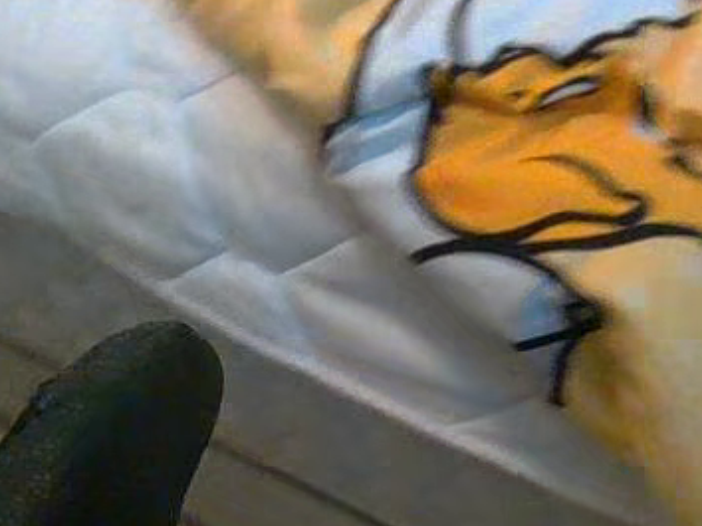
distance camera pixel 476,439 0.385 m.
distance camera pixel 153,435 0.084 m.
distance camera pixel 225,122 0.423 m.
distance camera pixel 351,511 0.574 m.
distance camera pixel 328,66 0.356 m.
distance camera pixel 621,300 0.268 m.
